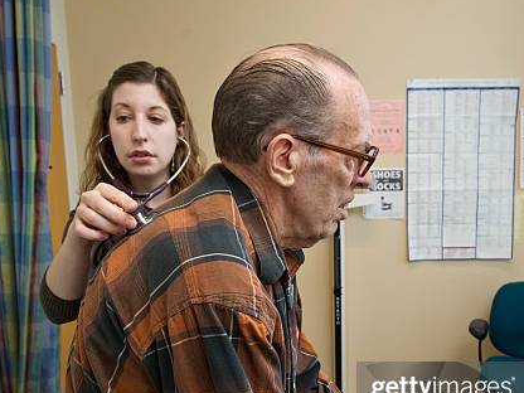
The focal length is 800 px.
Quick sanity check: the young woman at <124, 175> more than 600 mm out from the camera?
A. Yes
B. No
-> A
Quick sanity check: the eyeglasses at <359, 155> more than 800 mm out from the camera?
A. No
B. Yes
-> B
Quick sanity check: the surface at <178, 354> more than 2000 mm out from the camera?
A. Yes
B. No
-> B
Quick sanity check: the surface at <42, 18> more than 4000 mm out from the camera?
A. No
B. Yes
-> A
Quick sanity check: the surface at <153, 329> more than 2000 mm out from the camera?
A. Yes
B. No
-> B
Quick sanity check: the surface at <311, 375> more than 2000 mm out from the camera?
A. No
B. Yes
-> A
